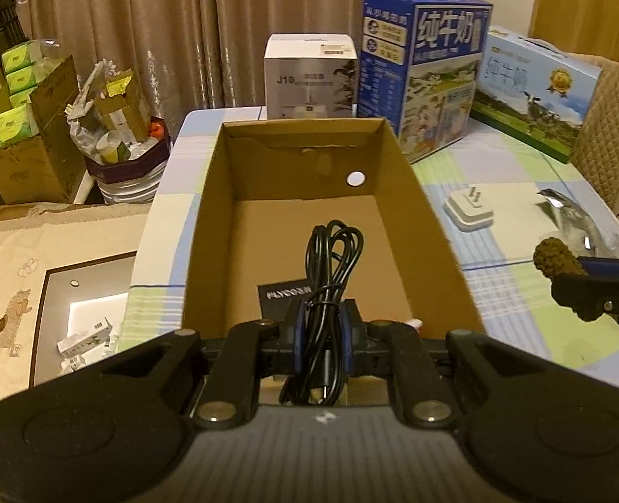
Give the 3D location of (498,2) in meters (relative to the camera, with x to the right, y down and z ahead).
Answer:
(0.495, -0.642, 0.697)

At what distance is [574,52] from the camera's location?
2.069 feet

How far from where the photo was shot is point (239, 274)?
43.6cm

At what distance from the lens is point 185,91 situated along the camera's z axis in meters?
1.523

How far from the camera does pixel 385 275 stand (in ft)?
1.431

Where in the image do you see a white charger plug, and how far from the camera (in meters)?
(469, 209), 0.479 meters

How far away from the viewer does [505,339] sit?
37.1cm

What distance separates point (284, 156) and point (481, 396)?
1.439 ft

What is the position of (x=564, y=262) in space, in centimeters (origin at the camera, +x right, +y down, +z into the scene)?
(14.3, 1.0, 17.1)

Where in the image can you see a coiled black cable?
(333, 260)

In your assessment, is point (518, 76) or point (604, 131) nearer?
point (518, 76)

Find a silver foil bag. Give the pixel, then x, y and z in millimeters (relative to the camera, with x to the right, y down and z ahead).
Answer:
[566,216], at (393, -45, 459)

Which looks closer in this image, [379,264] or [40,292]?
[379,264]

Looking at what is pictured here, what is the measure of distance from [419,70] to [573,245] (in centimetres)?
34.9

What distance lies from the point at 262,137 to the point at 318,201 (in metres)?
0.128

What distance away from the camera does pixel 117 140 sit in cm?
96.5

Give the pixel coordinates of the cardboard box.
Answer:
(217, 221)

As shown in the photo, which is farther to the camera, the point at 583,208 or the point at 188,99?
the point at 188,99

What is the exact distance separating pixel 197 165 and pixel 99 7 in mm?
1251

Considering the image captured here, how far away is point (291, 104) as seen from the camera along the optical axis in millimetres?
521

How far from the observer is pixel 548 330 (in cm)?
37.2
